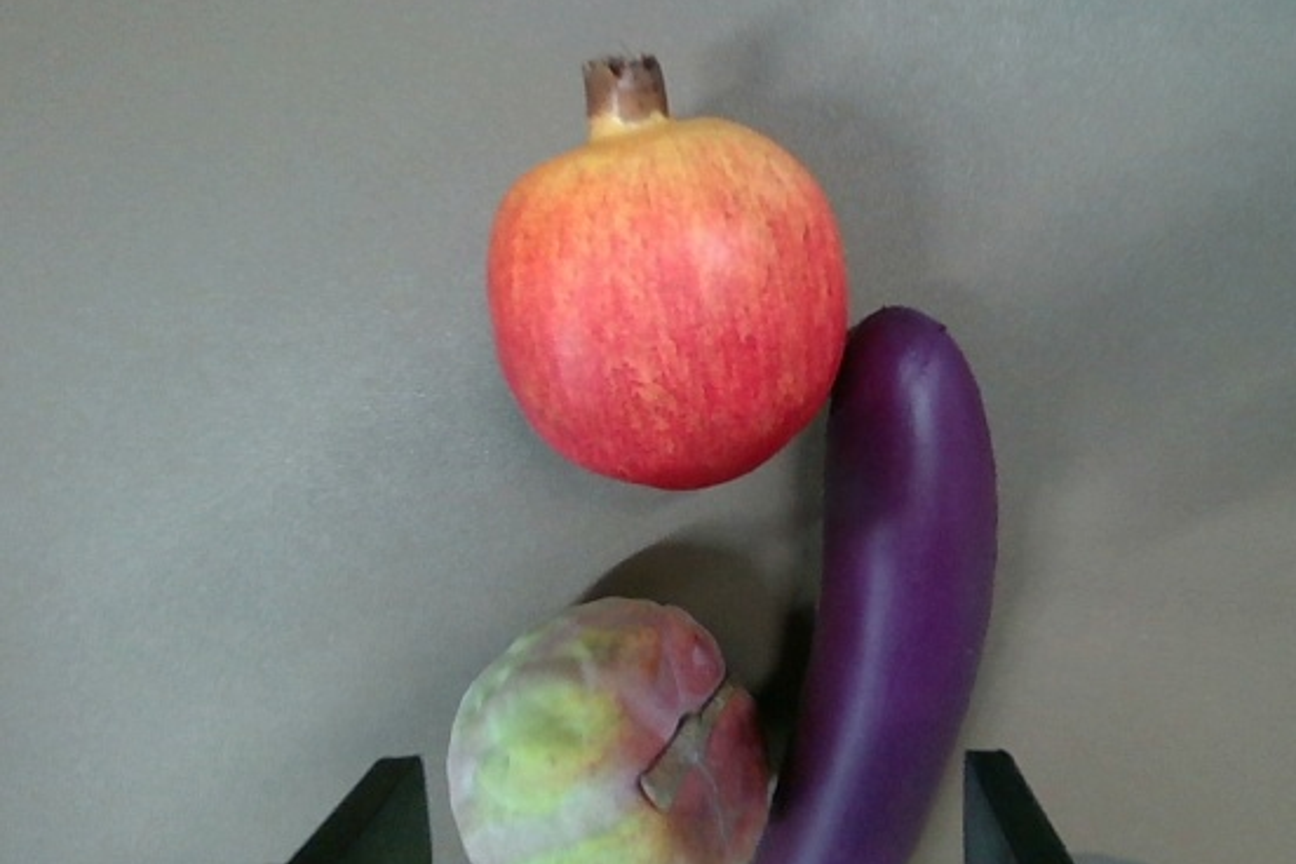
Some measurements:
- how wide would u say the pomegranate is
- A grasp on the pomegranate requires a jaw opening of about 71 mm.
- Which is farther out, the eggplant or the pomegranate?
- In this photo, of the eggplant and the pomegranate, the more distant one is the eggplant.
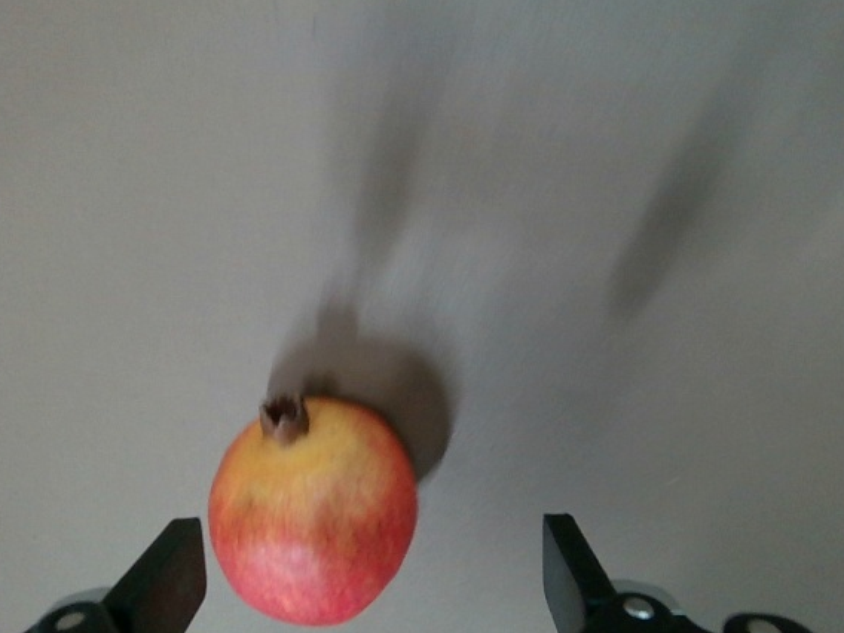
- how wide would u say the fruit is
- A grasp on the fruit requires a jaw opening of about 70 mm.
